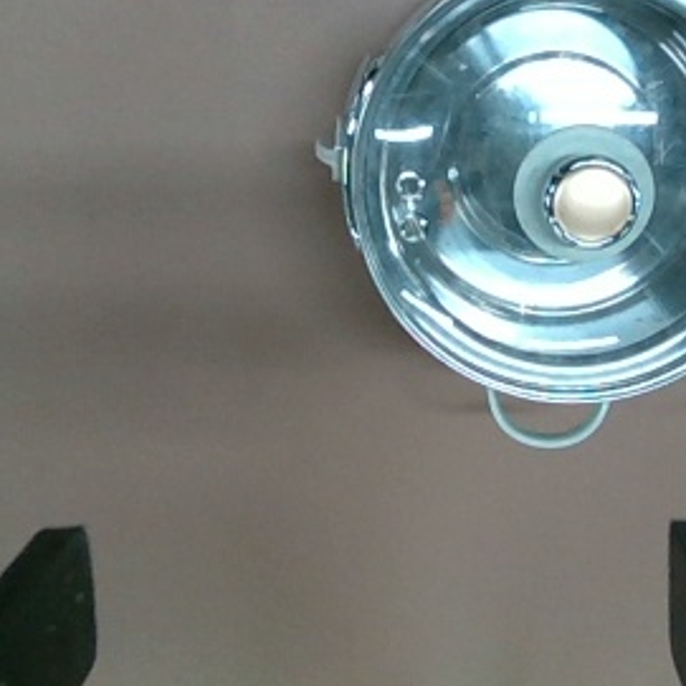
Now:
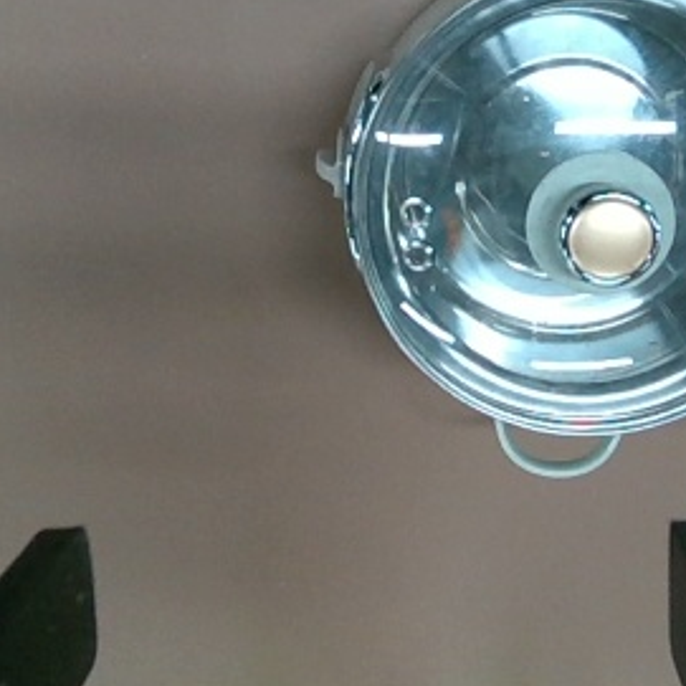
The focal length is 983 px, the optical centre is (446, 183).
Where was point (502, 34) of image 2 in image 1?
[489, 25]
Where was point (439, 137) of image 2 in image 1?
[431, 127]
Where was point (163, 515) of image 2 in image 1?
[166, 505]
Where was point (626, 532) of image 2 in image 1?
[619, 519]
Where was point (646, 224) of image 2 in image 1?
[627, 190]
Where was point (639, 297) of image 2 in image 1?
[623, 277]
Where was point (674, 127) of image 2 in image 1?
[656, 117]
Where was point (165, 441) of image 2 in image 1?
[169, 431]
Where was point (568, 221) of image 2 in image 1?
[552, 189]
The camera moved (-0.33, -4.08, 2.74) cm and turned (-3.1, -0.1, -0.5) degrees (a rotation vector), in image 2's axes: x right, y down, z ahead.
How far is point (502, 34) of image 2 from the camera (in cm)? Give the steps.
Same point in image 1: (489, 25)
Lens distortion: small
Without the rotation = (489, 25) rotated by (3.1, 0.1, 0.5) degrees = (493, -30)
Parallax in y = -30 - 34 = -64 px
Pixels from centre = -30 - 183 = -213 px
Depth = (focal length × move down - pixels from centre × move ahead) / parallax = (983 × (-4.08) - (-213) × 2.74) / (-64) = (-4010.64 - (-583.62)) / (-64) = -3427.02 / (-64) = 53.5 cm
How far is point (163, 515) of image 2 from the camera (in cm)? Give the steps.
Same point in image 1: (166, 505)
Lens distortion: small
Without the rotation = (166, 505) rotated by (3.1, 0.1, 0.5) degrees = (170, 445)
Parallax in y = 445 - 515 = -70 px
Pixels from centre = 445 - 183 = 262 px
Depth = (focal length × move down - pixels from centre × move ahead) / parallax = (983 × (-4.08) - 262 × 2.74) / (-70) = (-4010.64 - 717.88) / (-70) = -4728.52 / (-70) = 67.6 cm
